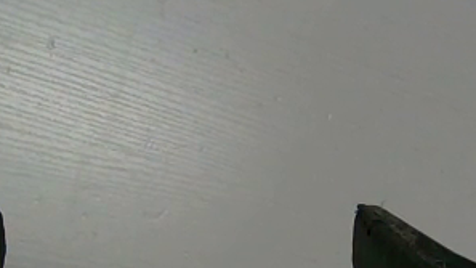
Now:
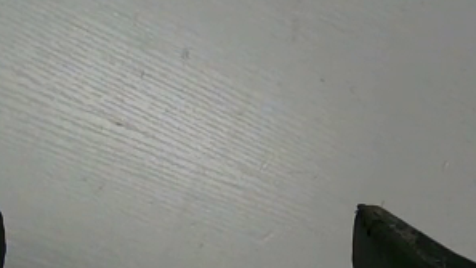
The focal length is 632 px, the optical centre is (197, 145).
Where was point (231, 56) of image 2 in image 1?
[99, 40]
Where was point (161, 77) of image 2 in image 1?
[28, 71]
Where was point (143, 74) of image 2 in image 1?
[9, 70]
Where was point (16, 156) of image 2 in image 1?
out of view
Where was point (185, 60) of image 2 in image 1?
[51, 49]
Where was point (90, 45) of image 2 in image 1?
out of view
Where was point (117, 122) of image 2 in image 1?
out of view
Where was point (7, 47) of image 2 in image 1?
out of view
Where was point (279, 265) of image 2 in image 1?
[178, 240]
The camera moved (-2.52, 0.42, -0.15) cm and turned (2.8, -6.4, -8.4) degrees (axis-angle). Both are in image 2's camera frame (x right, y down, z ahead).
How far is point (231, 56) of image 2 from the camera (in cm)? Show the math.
In image 1: (99, 40)
Lens distortion: small
Without the rotation = (99, 40) rotated by (-2.8, 6.4, 8.4) degrees = (184, 64)
Shift in x = 184 - 231 = -47 px
Pixels from centre = 184 - 197 = -13 px
Depth = (focal length · move right - pixels from centre · move ahead) / shift = (632 · (-2.52) - (-13) · (-0.15)) / (-47) = (-1592.64 - 1.95) / (-47) = -1594.59 / (-47) = 33.9 cm
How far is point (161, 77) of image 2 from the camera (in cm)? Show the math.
In image 1: (28, 71)
Lens distortion: small
Without the rotation = (28, 71) rotated by (-2.8, 6.4, 8.4) degrees = (112, 85)
Shift in x = 112 - 161 = -49 px
Pixels from centre = 112 - 197 = -85 px
Depth = (focal length · move right - pixels from centre · move ahead) / shift = (632 · (-2.52) - (-85) · (-0.15)) / (-49) = (-1592.64 - 12.75) / (-49) = -1605.39 / (-49) = 32.8 cm
